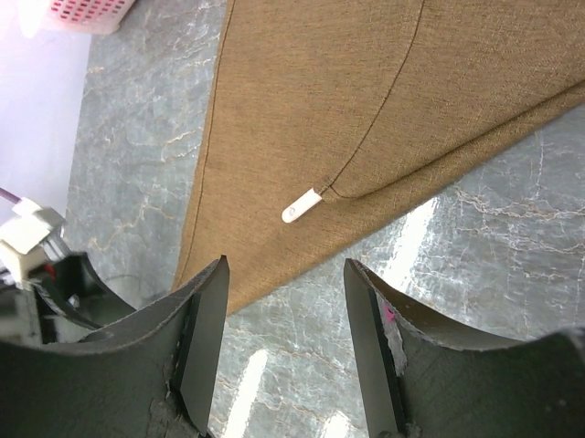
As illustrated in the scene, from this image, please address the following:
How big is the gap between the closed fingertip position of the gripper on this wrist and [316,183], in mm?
124

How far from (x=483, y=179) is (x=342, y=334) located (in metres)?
0.15

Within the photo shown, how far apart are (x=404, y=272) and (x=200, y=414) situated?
0.577 ft

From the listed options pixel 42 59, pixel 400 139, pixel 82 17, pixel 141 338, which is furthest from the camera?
pixel 42 59

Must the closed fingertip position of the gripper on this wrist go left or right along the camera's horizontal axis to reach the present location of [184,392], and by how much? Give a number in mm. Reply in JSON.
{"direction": "left", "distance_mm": 24}

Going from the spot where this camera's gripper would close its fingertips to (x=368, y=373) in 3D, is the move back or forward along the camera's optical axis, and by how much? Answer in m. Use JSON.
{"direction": "back", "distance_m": 0.041}

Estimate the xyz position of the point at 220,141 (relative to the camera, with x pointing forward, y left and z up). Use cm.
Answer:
(36.8, 7.2, 8.0)

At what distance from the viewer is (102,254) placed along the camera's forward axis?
21.94 inches

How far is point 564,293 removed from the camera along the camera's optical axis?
0.19 metres

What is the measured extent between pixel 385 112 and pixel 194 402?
21.3 centimetres

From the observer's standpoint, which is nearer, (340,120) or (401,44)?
(401,44)

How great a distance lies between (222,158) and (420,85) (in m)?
0.21

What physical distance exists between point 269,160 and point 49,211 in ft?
0.75

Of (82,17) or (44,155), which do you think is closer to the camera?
(82,17)

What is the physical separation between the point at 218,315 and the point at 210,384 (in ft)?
0.08

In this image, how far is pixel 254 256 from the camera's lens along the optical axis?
0.33m

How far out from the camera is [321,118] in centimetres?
28.7

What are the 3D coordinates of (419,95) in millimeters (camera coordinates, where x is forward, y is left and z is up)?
(227, -82, 80)

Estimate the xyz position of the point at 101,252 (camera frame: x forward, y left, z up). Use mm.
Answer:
(560, 298, -52)

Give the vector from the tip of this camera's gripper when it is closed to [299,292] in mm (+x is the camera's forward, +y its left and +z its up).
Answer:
(153, -9, -41)

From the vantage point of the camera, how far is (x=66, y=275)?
39.0cm

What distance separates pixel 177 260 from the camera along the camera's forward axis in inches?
16.55

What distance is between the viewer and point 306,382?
29.6cm

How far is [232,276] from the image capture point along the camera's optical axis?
0.34 meters

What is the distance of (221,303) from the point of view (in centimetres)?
13.3

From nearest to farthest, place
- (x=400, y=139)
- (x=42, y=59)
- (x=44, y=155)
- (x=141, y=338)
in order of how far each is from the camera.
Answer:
(x=141, y=338), (x=400, y=139), (x=42, y=59), (x=44, y=155)
